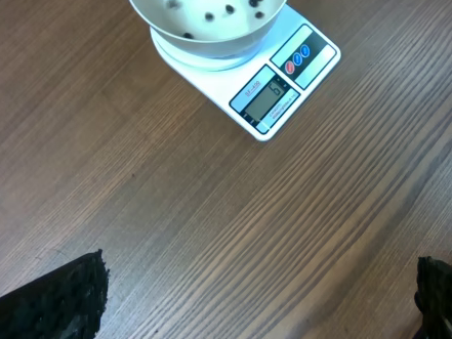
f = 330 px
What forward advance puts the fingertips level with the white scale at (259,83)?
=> Approximately 31.1 cm.
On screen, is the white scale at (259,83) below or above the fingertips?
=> Above.
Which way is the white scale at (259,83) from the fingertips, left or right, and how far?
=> 1.0 cm left.
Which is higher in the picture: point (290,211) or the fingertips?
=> Point (290,211).
